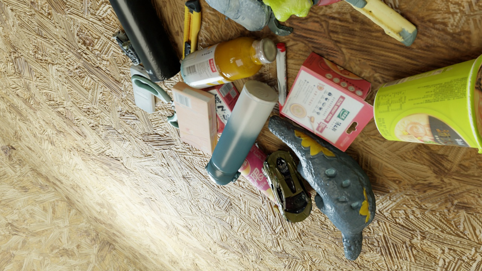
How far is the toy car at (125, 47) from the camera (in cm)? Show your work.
Edges: (117, 31), (138, 65)
Actual span across the view: about 8.1 cm
Span in pixels = sqrt((138 - 117)^2 + (65 - 31)^2) = 40 px
Focal length: about 350 px
Distance from the camera = focal length * actual span / span in pixels = 350 * 8.1 / 40 = 70.9 cm
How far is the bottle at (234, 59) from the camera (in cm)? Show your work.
Edges: (181, 74), (276, 48)
Actual span across the view: about 16.7 cm
Span in pixels = sqrt((276 - 181)^2 + (74 - 48)^2) = 98 px
Distance from the camera = focal length * actual span / span in pixels = 350 * 16.7 / 98 = 59.6 cm
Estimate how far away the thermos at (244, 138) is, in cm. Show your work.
Edges: (265, 83), (215, 183)
Actual span across the view: about 20.9 cm
Span in pixels = sqrt((265 - 215)^2 + (183 - 83)^2) = 112 px
Distance from the camera = focal length * actual span / span in pixels = 350 * 20.9 / 112 = 65.3 cm
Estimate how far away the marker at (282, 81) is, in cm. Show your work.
Edges: (279, 42), (281, 109)
Actual span across the view: about 11.4 cm
Span in pixels = sqrt((281 - 279)^2 + (109 - 42)^2) = 67 px
Distance from the camera = focal length * actual span / span in pixels = 350 * 11.4 / 67 = 59.6 cm
